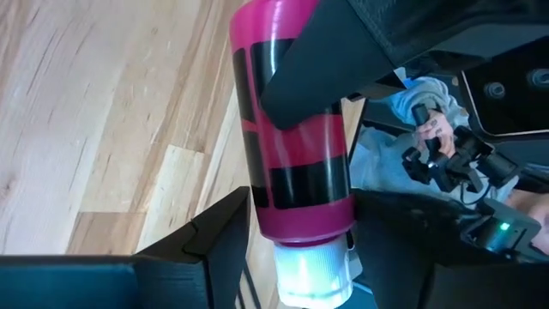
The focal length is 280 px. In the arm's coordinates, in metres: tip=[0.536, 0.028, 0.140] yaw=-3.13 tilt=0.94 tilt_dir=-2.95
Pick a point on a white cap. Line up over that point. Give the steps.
White cap: at (315, 275)
Going straight down, the gripper lands at: (141, 163)
Error right in the picture ≈ -0.014 m (measured parallel to the ground, though from here the point appears right of the landing spot)
Error up in the picture ≈ -0.017 m
Picture right, in the arm's axes = (cos(yaw), sin(yaw)) = (cos(-3.13), sin(-3.13)) = (-1.000, -0.012)
Picture up, in the arm's axes = (-sin(yaw), cos(yaw)) = (0.012, -1.000)
Move = error right × picture right + error up × picture up = -0.014 × (-1.000, -0.012) + (-0.017) × (0.012, -1.000) = (0.014, 0.017) m
Goal = tip + move = (0.536, 0.028) + (0.014, 0.017) = (0.550, 0.045) m
Length of the move = √(0.014² + 0.017²) = 0.022 m
Lined up before the move (within 0.02 m)? 0.022 ≥ 0.02, so no
